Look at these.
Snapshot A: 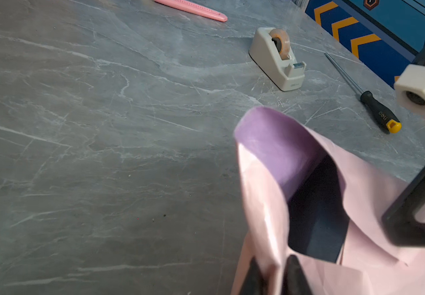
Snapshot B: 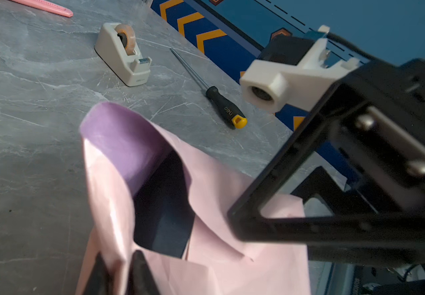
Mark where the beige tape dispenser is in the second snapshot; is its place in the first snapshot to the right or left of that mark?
right
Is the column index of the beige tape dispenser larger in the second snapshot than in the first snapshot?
no
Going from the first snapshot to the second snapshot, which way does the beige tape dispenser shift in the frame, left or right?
left
